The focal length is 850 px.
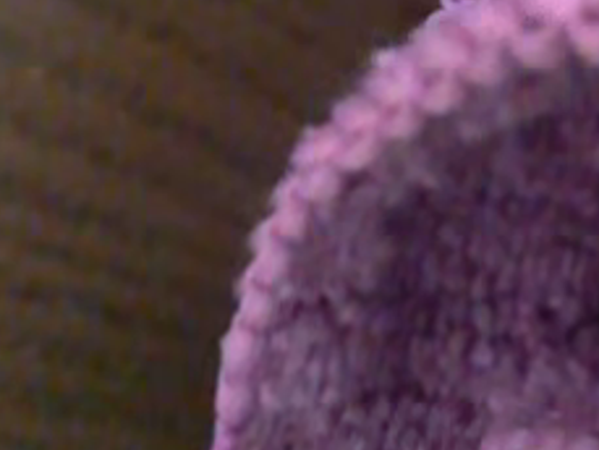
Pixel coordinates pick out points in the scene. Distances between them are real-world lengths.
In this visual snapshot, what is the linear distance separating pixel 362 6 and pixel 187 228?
0.022 meters

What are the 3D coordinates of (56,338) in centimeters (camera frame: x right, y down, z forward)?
(-1.7, 0.8, 6.7)

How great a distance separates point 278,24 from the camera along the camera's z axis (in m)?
0.065

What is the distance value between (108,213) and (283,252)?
0.050 feet

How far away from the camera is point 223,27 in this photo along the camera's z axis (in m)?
0.063

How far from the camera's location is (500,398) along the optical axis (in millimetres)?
65

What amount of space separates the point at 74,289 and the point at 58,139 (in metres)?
0.011

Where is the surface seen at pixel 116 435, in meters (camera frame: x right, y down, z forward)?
(-0.014, 0.017, 0.073)

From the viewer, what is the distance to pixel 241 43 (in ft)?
0.211

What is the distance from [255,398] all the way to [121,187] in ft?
0.059

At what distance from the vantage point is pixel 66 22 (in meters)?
0.059

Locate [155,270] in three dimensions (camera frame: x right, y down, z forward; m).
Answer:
(-0.010, 0.003, 0.069)

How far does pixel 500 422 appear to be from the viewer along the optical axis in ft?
0.211

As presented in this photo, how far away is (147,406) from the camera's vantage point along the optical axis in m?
0.074

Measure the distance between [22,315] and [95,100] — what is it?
1.6cm

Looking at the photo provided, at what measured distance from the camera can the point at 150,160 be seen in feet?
0.214

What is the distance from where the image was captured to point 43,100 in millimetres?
60
